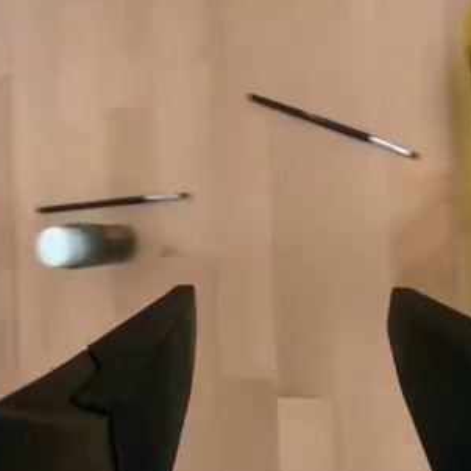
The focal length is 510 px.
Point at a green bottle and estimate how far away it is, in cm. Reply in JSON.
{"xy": [77, 247], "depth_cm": 34.4}
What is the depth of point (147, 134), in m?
0.435
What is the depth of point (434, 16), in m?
0.386
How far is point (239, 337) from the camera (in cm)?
41.5
